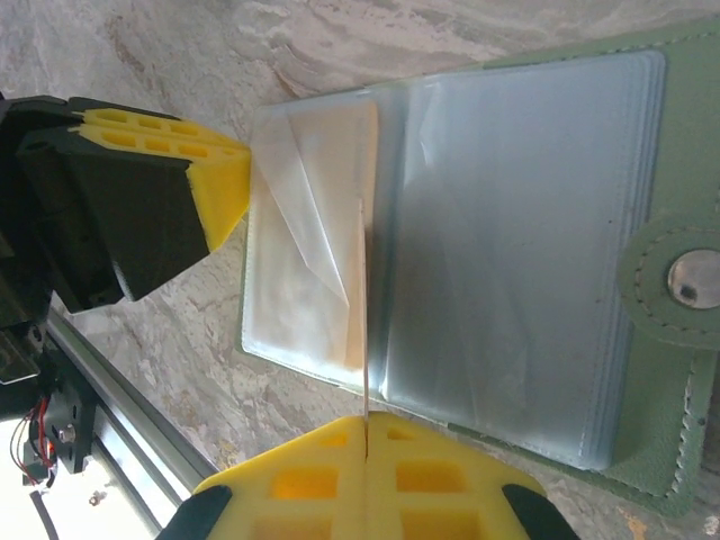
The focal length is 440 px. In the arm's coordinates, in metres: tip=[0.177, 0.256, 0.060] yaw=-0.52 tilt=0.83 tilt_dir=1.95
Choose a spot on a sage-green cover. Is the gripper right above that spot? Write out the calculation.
Sage-green cover: at (681, 362)
Spot straight below the gripper: (461, 396)
Error right in the picture ≈ 0.052 m
Error up in the picture ≈ 0.015 m
Picture right, in the arm's axes = (cos(yaw), sin(yaw)) = (cos(-0.52), sin(-0.52)) = (0.868, -0.497)
Picture up, in the arm's axes = (-sin(yaw), cos(yaw)) = (0.497, 0.868)
Move = error right * picture right + error up * picture up = 0.052 * (0.868, -0.497) + 0.015 * (0.497, 0.868) = (0.053, -0.013) m
New position = tip + move = (0.177, 0.256) + (0.053, -0.013) = (0.230, 0.243) m
Distance to move = sqrt(0.053^2 + (-0.013)^2) = 0.055 m
Lined up (within 0.02 m)? 0.055 >= 0.02, so no
